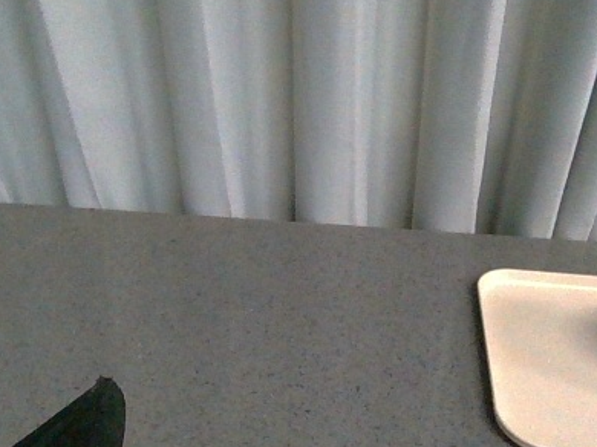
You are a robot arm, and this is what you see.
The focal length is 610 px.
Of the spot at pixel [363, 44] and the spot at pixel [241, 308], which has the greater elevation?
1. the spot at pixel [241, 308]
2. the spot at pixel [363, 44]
2.
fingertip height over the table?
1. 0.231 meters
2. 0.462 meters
1.
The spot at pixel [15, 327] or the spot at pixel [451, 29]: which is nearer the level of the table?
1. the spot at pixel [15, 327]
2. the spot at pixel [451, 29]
1.
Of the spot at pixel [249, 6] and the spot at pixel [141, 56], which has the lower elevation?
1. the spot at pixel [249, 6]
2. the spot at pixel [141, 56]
2.
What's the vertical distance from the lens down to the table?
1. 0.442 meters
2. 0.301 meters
2.
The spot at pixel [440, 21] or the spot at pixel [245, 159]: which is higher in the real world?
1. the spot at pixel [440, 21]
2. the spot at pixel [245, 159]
1.
